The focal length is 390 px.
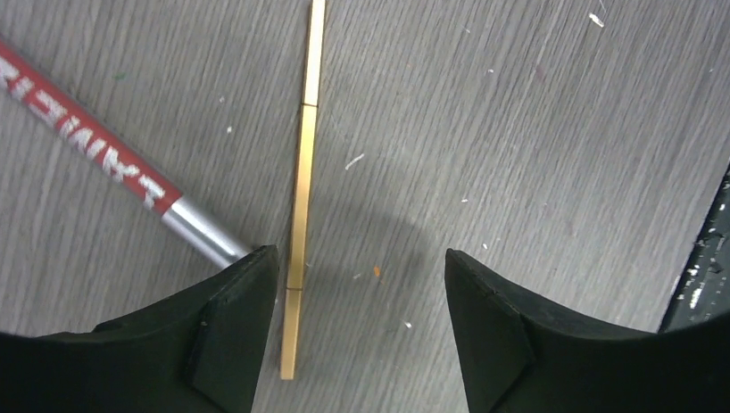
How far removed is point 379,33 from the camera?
155mm

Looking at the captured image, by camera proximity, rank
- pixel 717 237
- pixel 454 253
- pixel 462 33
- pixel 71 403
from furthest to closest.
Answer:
pixel 717 237 > pixel 462 33 > pixel 454 253 > pixel 71 403

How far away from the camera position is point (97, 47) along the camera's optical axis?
0.458 ft

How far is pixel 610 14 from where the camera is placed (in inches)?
6.65

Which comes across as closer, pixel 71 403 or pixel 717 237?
pixel 71 403

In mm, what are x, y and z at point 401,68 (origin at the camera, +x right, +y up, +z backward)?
(15, 57, -158)

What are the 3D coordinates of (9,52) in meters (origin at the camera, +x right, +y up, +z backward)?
(-0.119, 0.052, -0.129)

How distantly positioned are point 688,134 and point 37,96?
27.2cm

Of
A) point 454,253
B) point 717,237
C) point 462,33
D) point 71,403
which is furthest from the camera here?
point 717,237

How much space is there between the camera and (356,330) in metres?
0.169

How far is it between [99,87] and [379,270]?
0.129 m

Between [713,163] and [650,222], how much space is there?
0.043 m

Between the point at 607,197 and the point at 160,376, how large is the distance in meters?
0.192

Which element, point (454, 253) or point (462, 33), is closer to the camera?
point (454, 253)

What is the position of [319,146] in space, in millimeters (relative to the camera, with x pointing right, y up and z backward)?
(-19, 24, -156)

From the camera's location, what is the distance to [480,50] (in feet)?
0.531

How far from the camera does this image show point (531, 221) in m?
0.176

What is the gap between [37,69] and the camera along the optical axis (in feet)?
0.442

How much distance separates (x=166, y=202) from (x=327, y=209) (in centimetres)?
6.0

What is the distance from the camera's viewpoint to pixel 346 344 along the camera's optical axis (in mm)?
169

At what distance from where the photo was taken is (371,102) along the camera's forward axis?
0.517 ft

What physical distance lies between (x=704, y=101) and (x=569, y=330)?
18.7cm

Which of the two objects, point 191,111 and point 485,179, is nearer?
point 191,111
